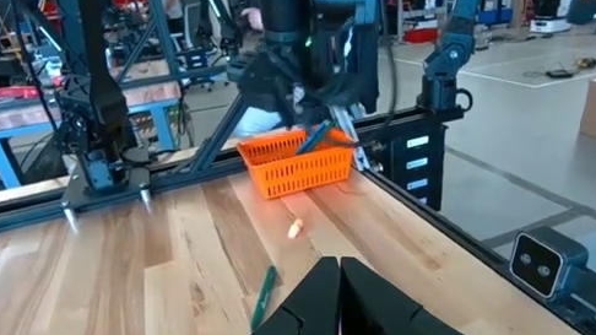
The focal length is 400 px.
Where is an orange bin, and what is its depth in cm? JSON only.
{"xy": [285, 173], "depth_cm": 53.2}
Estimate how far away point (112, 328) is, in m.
0.358
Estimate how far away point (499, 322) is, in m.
0.313
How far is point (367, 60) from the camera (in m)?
0.470
